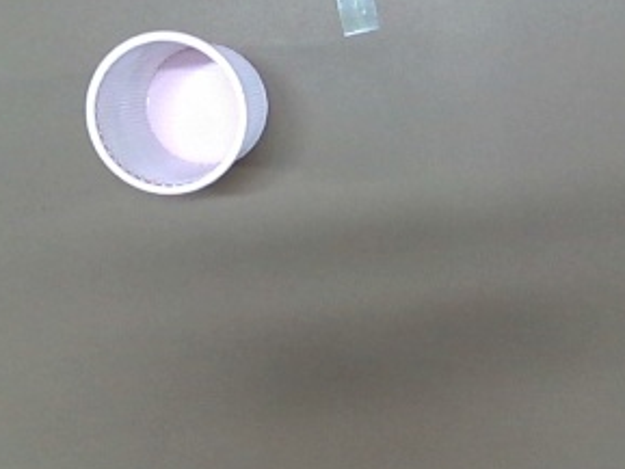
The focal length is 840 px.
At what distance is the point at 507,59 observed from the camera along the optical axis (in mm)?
537

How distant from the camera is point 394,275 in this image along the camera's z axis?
576 mm

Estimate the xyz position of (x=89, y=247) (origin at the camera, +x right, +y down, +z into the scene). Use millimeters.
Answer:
(-154, 8, 593)

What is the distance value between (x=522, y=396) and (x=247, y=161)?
25.1 cm

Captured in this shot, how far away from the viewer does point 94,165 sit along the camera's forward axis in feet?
1.91

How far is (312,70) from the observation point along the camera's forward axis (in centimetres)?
55.2

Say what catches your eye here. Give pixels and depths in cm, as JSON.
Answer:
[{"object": "pink cup", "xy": [174, 113], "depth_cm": 56.2}]

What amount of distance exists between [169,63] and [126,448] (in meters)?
0.28

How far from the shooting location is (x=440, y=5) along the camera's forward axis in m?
0.53

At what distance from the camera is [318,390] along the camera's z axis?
599mm

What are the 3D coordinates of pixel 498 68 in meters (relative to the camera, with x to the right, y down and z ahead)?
(0.122, -0.109, 0.539)

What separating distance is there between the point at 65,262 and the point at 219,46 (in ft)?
0.62

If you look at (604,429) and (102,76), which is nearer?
(102,76)

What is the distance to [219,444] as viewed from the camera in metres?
0.61

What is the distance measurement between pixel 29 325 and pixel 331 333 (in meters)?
0.21

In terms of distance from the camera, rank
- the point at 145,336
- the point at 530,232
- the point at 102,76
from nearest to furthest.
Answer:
the point at 102,76 → the point at 530,232 → the point at 145,336

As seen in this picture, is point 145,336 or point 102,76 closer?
point 102,76

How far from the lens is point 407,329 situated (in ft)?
1.91
